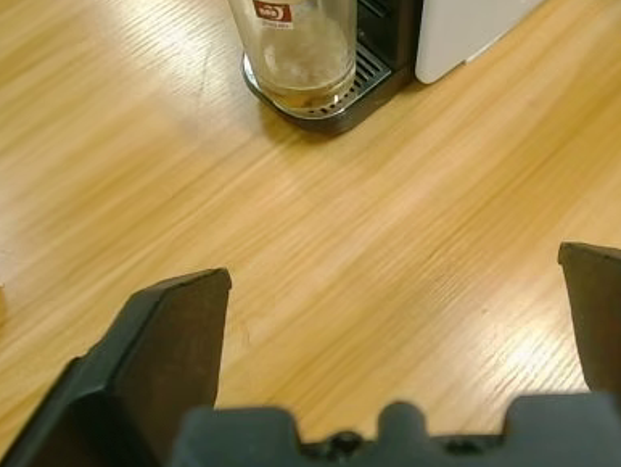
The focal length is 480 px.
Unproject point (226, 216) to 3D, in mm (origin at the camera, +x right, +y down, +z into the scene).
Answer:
(-52, -10, 319)

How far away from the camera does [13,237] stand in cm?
32.3

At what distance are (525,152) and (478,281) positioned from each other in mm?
104

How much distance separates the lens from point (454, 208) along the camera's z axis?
30.8 centimetres

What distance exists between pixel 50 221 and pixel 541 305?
30.6 cm

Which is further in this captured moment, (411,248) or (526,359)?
(411,248)

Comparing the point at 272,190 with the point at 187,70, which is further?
the point at 187,70

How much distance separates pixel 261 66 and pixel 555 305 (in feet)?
0.750

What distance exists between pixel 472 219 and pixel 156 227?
19.9cm

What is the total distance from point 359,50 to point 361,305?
6.68 inches

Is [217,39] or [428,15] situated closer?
[428,15]

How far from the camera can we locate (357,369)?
265 mm

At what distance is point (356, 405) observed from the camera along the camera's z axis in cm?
25.6

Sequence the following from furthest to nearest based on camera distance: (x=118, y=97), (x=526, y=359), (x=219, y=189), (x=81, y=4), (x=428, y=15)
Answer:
1. (x=81, y=4)
2. (x=118, y=97)
3. (x=219, y=189)
4. (x=428, y=15)
5. (x=526, y=359)

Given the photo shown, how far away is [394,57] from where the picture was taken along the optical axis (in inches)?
12.62

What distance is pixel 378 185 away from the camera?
320mm

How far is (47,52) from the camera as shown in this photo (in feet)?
1.282

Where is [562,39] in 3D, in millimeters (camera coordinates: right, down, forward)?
(193, -149, 367)

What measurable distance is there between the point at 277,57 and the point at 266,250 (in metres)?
0.110

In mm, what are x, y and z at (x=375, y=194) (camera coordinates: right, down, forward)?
(43, -26, 317)

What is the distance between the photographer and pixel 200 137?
34.7 centimetres

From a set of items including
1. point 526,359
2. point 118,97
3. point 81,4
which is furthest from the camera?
point 81,4

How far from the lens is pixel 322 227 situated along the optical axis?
0.309 m
